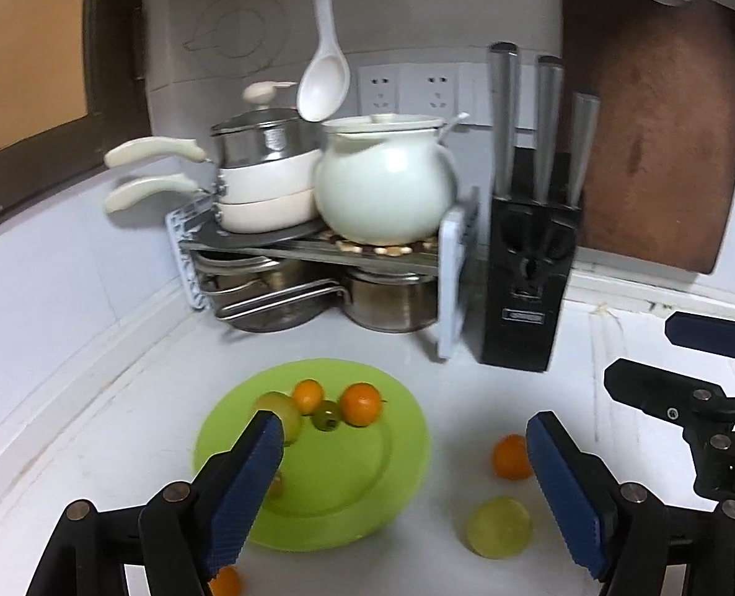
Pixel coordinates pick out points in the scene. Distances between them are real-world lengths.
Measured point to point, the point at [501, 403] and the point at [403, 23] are 50.1 centimeters apart.
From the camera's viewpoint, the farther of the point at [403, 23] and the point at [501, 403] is the point at [403, 23].
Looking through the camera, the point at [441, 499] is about 27.7 centimeters away.
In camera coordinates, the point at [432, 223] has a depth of 37.2 centimeters.
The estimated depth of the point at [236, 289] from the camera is 42.1 centimeters.
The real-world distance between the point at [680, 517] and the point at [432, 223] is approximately 34.3 centimeters.
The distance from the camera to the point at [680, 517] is 5.2 centimeters.
